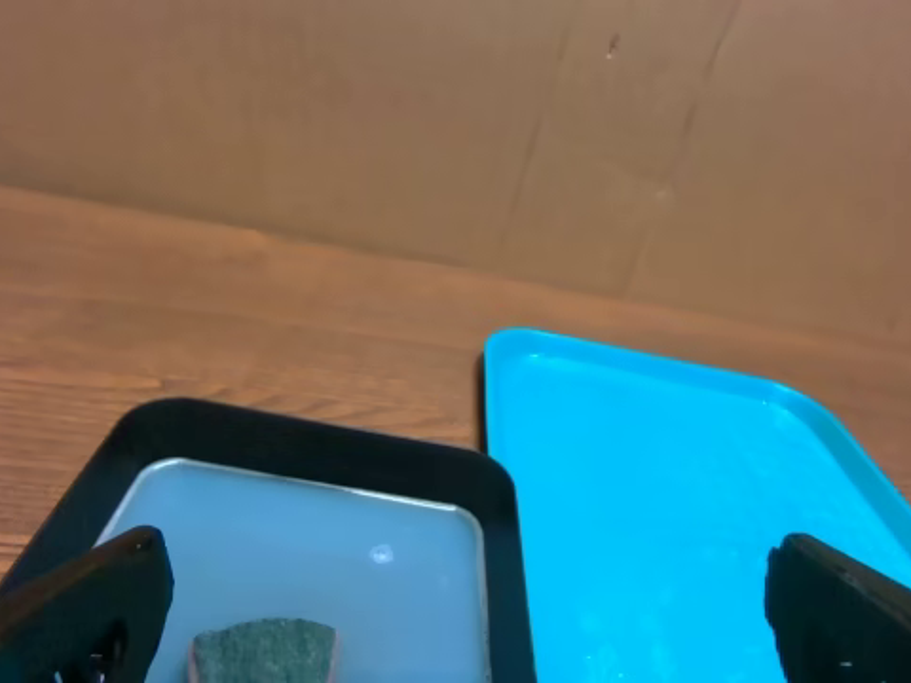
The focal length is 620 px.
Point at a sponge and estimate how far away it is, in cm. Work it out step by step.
Pixel: (268, 651)
Opposite edges: (190, 650), (334, 650)
Apparent size = 334 - 190 = 144 px
Physical size ≈ 5.0 cm
Depth = focal length · physical size / apparent size = 620 · 5.0 / 144 = 21.5 cm
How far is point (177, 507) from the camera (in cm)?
28.4
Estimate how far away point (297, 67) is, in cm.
52.5
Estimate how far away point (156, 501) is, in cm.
28.4
